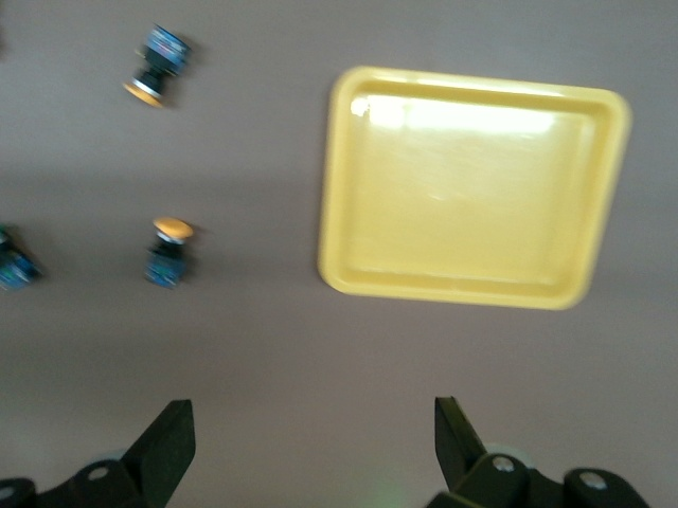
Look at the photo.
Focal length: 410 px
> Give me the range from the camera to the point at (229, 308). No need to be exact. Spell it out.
Fifty-five centimetres.
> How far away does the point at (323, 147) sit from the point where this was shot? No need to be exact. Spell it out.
Forty-nine centimetres.
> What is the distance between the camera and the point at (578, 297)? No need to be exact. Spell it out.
Fifty-four centimetres.
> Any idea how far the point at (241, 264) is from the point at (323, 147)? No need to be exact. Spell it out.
Eighteen centimetres.
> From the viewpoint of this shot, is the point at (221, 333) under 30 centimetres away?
No.
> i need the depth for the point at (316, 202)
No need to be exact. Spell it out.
Fifty-one centimetres.
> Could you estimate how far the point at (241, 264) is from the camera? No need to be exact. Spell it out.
Fifty-three centimetres.
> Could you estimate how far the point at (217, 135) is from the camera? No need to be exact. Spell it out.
Forty-nine centimetres.
